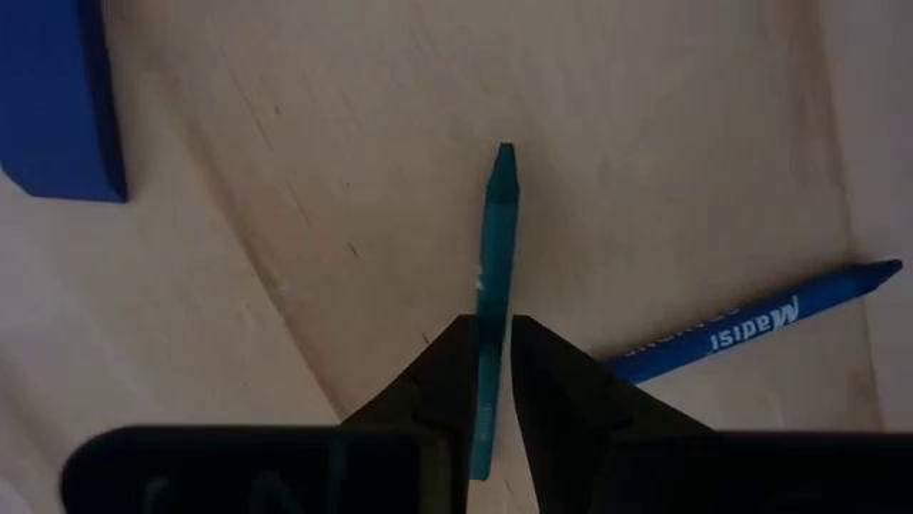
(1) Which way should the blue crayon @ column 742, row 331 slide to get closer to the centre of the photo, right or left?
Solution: left
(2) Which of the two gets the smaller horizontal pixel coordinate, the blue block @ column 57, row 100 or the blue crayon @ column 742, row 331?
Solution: the blue block
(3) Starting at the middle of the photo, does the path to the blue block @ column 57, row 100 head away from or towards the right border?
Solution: away from
